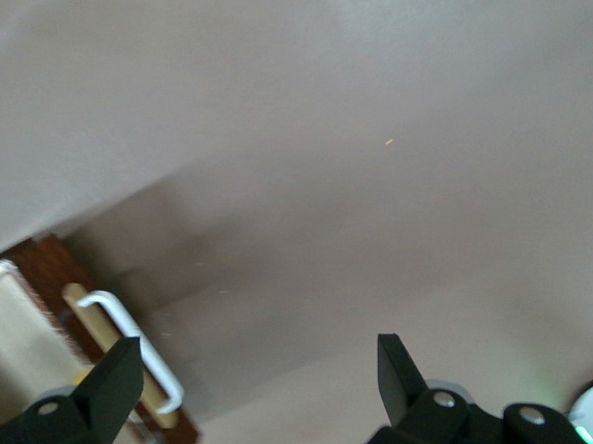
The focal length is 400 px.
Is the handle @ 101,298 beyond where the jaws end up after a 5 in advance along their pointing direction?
yep
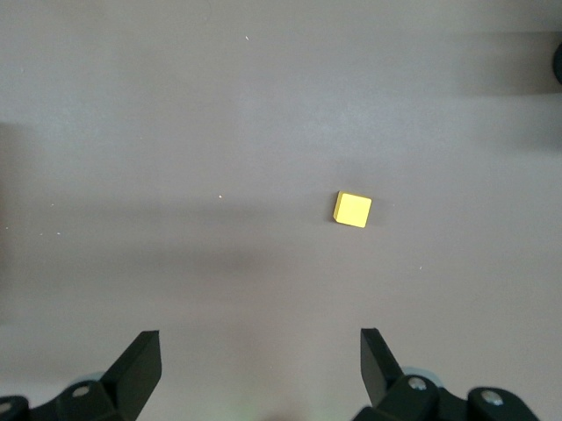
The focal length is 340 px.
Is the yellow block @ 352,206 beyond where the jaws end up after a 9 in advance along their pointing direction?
yep
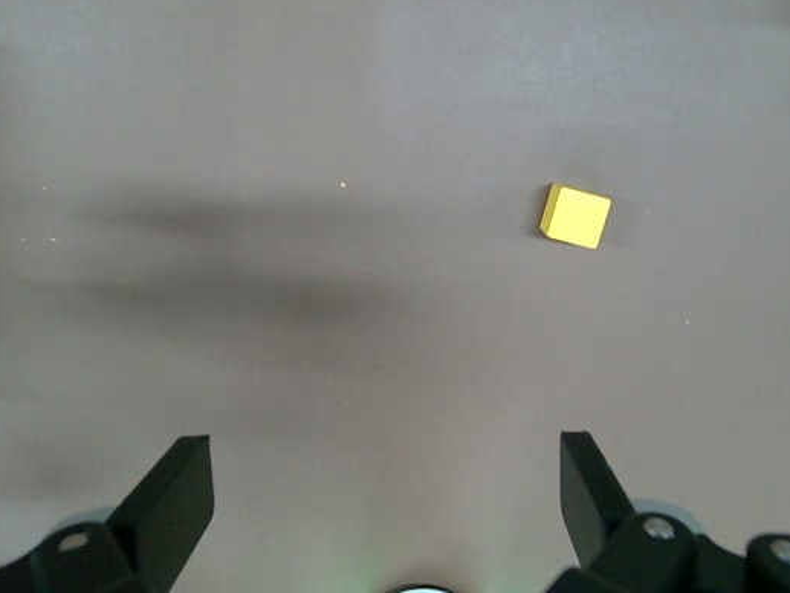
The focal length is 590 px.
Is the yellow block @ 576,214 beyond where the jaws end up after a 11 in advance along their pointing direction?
yep
